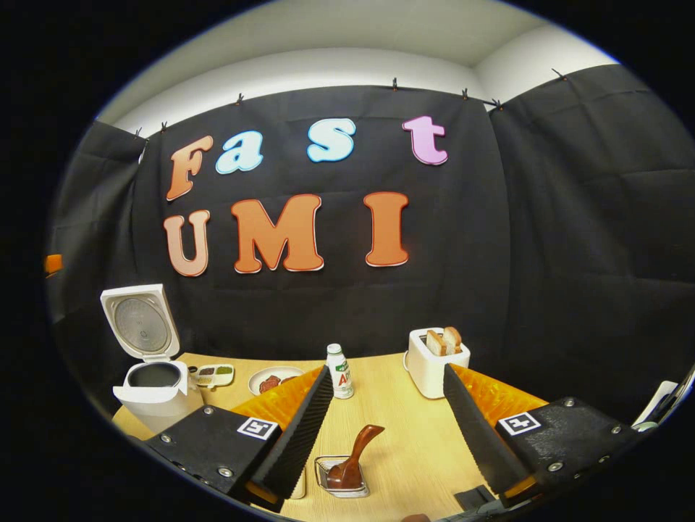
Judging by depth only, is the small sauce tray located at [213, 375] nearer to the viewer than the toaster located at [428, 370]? No
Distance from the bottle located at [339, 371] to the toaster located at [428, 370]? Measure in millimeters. 226 millimeters
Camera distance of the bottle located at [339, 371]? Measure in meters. 0.536 meters
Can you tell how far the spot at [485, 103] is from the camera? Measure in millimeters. 792 millimeters
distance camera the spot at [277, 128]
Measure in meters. 0.793 meters
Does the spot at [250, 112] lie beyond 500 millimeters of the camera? Yes
